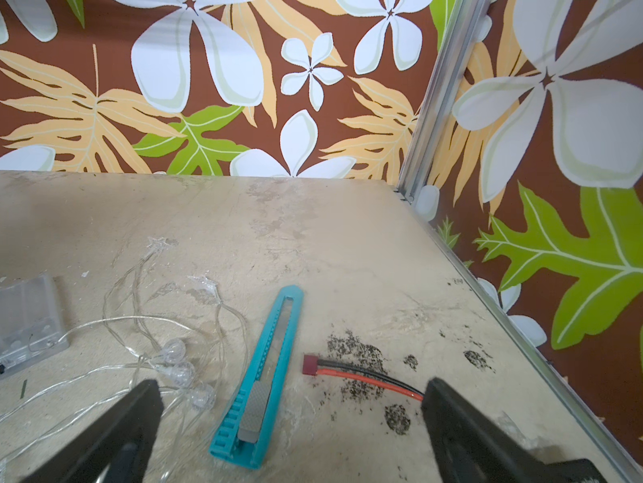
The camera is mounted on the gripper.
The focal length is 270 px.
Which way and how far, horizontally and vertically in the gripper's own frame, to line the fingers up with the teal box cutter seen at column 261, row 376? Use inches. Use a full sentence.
In the gripper's own frame, pointing the fingers straight at the teal box cutter seen at column 261, row 376 calls for a shift of 0.9 inches to the left and 3.4 inches down.
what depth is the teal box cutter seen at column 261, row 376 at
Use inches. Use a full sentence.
Along the camera's viewing axis, the teal box cutter seen at column 261, row 376 is 8.0 inches out.
